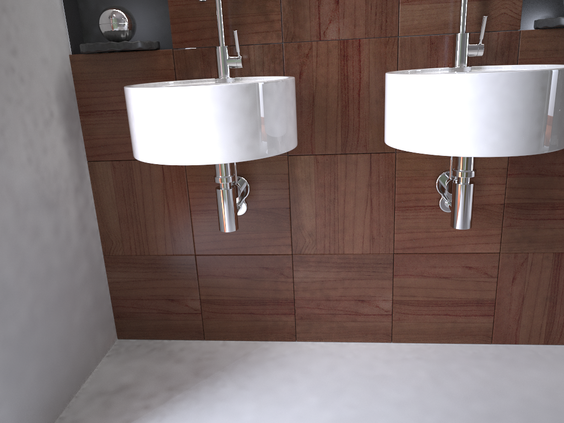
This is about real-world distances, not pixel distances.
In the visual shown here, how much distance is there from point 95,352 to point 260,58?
104 centimetres

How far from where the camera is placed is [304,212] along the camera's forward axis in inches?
59.1

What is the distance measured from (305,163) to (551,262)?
80 centimetres

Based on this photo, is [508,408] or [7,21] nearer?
[7,21]

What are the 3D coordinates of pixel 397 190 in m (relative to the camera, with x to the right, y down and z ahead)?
(0.34, -0.06, 1.45)

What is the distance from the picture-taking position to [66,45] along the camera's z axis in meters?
1.42

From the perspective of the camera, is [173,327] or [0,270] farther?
[173,327]

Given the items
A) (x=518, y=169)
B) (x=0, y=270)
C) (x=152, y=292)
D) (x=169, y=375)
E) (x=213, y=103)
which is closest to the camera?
(x=213, y=103)

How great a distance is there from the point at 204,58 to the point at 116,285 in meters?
0.81

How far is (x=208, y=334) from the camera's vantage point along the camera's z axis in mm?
1670

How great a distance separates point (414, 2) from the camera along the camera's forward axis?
4.25 ft

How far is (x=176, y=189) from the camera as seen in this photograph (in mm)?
1521

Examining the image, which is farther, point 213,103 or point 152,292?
point 152,292

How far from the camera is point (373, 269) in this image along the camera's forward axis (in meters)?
1.54

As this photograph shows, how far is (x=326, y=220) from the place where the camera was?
1.50m

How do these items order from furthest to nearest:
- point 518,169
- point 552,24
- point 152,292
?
point 152,292, point 518,169, point 552,24

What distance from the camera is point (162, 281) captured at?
1.63 metres

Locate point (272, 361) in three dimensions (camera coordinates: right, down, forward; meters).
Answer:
(-0.03, 0.47, 1.55)

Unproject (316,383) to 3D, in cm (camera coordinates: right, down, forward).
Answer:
(10, 50, 143)

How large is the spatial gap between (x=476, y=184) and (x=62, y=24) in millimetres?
1279

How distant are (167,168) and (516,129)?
98 centimetres

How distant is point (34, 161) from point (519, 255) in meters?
1.40

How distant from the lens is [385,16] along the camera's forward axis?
1.31 meters
